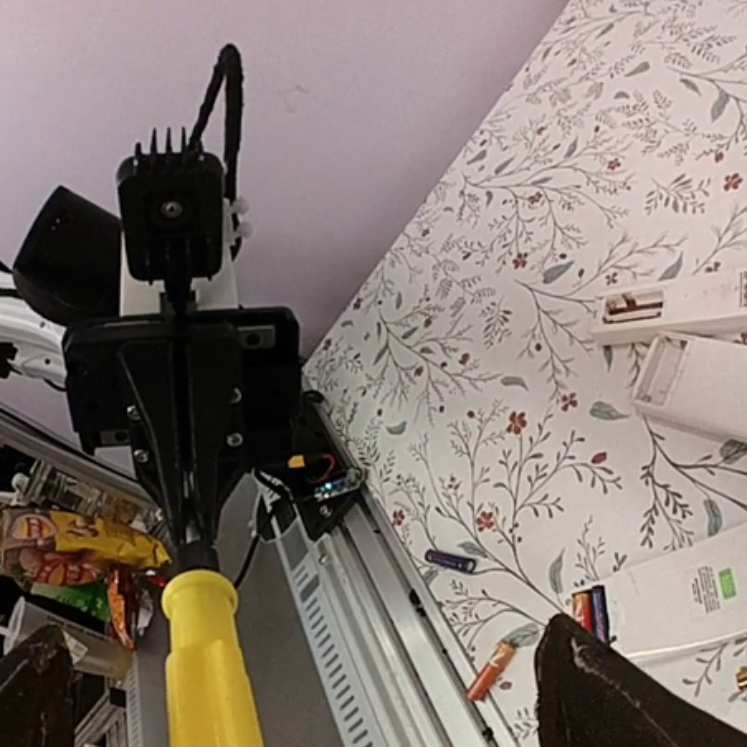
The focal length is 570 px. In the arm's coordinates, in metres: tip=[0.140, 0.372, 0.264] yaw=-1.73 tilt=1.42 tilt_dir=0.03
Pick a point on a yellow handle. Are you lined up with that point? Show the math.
Yellow handle: at (210, 676)
Spot straight below the gripper: (705, 713)
Gap right in the picture ≈ -0.017 m
Gap up in the picture ≈ -0.001 m
Picture right, in the arm's axes = (cos(yaw), sin(yaw)) = (cos(-1.73), sin(-1.73)) = (-0.159, -0.987)
Picture up, in the arm's axes = (-sin(yaw), cos(yaw)) = (0.987, -0.159)
Move = gap right × picture right + gap up × picture up = -0.017 × (-0.159, -0.987) + (-0.001) × (0.987, -0.159) = (0.002, 0.017) m
New position = tip + move = (0.140, 0.372) + (0.002, 0.017) = (0.142, 0.389) m
Length of the move = √(0.002² + 0.017²) = 0.017 m
Lined up (within 0.02 m)? 0.017 < 0.02, so yes
